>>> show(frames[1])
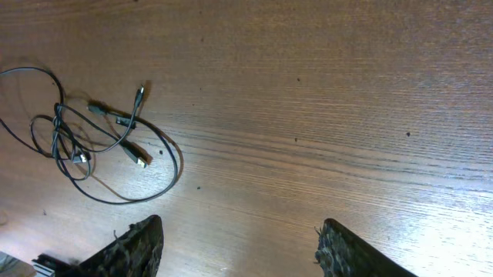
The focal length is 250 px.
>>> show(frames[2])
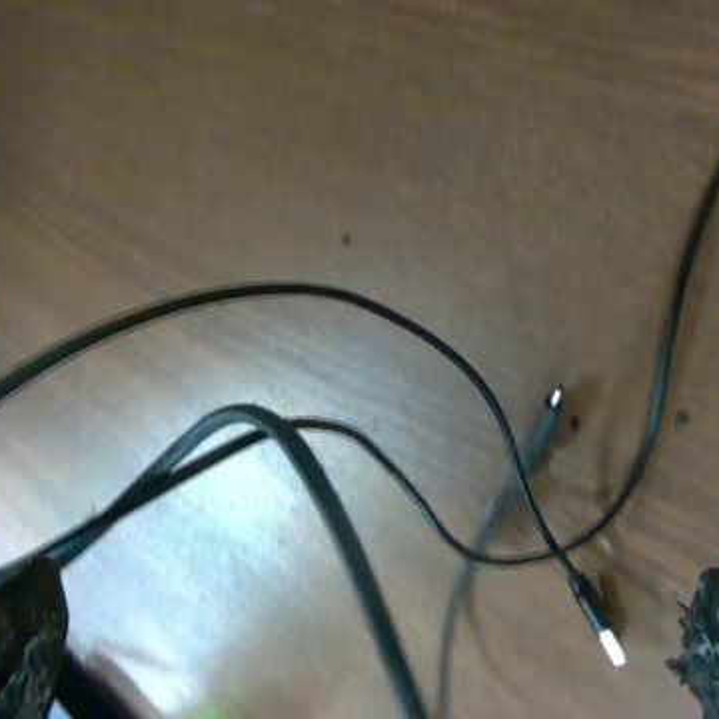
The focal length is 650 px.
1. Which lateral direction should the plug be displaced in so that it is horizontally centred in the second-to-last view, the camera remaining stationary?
Right.
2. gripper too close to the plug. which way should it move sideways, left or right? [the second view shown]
Left.
